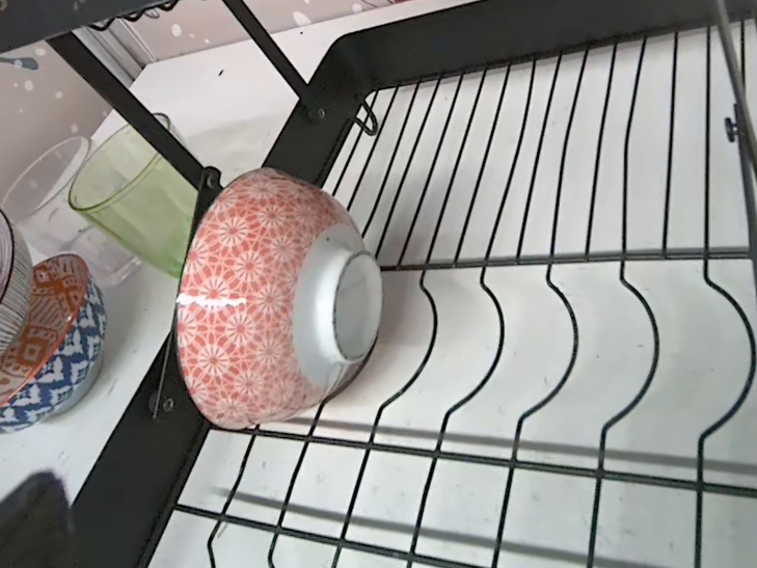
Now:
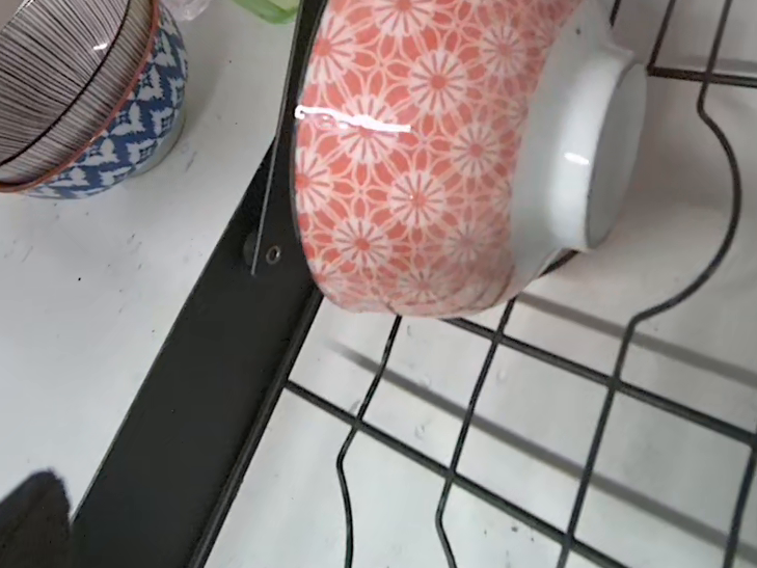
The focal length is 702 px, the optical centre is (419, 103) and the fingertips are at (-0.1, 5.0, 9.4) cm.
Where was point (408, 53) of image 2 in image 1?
[234, 254]
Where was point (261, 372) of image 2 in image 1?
[156, 504]
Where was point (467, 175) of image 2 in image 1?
[265, 313]
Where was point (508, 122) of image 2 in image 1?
[286, 284]
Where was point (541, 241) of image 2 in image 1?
[316, 355]
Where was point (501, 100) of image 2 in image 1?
[282, 273]
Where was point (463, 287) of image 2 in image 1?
[272, 383]
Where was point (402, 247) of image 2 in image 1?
[234, 358]
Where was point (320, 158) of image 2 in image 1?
[190, 313]
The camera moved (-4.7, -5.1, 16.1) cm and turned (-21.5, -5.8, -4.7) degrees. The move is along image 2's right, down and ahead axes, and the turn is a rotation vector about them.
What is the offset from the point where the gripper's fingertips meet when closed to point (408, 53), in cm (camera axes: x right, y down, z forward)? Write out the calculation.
In image 1: (234, 254)
Lens distortion: small
Without the rotation = (234, 254) rotated by (21.5, 5.8, 4.7) degrees = (309, -25)
Shift in x = 309 − 408 = -99 px
Pixels from centre = 309 − 419 = -110 px
Depth = (focal length × move right − pixels from centre × move ahead) / shift = (702 × (-4.7) − (-110) × 16.1) / (-99) = (-3299.4 − (-1771)) / (-99) = -1528.4 / (-99) = 15.4 cm
Right of the camera = (x − centre x) × depth / focal length = (408 − 419) × 15.4 / 702 = -0.2 cm
Down from the camera = (y − centre y) × depth / focal length = (53 − 103) × 15.4 / 702 = -1.1 cm
From the fingertips = (right, down, depth) − fingertips = (-0.2, -1.1, 15.4) − (-0.1, 5.0, 9.4) = (-0.1, -6.1, 6.0) cm
Would the fingertips close on that exact spot? no
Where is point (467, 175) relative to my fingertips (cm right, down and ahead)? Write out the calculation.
In image 1: (265, 313)
Lens distortion: small, but non-square pixels can throw off triangulation
Depth by eye ≈ 15.1 cm
Right of the camera ≈ 1.0 cm
Down from the camera ≈ 1.4 cm
From the fingertips = (right, down, depth) − fingertips = (1.0, 1.4, 15.1) − (-0.1, 5.0, 9.4) = (1.1, -3.6, 5.7) cm
Would the fingertips close on that exact spot? no
